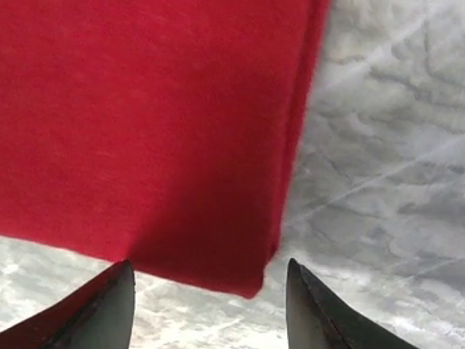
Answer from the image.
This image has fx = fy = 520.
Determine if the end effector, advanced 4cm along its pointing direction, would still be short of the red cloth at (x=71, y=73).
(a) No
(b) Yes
a
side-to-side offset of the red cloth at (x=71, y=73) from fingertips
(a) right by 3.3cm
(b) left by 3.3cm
b
